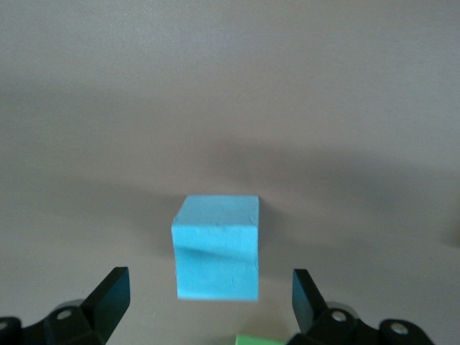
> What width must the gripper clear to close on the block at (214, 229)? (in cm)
roughly 5.5 cm
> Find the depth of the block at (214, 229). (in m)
roughly 0.181 m
